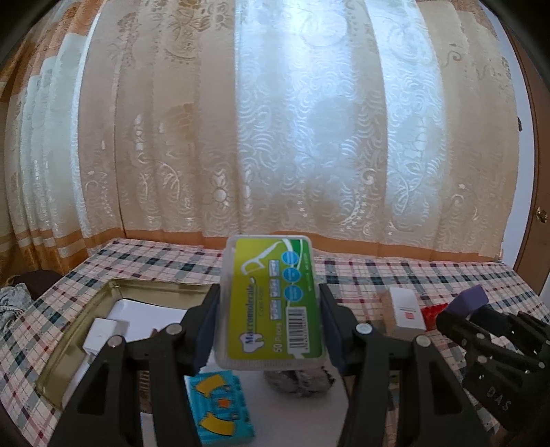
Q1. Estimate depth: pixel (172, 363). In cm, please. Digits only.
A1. 5.6

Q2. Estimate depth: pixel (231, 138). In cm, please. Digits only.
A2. 32.2

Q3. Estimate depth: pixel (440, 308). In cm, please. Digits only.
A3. 21.7

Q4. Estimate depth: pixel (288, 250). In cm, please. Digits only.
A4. 12.0

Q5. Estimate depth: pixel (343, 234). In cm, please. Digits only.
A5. 39.3

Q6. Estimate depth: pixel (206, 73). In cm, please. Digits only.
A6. 27.3

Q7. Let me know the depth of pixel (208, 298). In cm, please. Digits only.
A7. 9.7

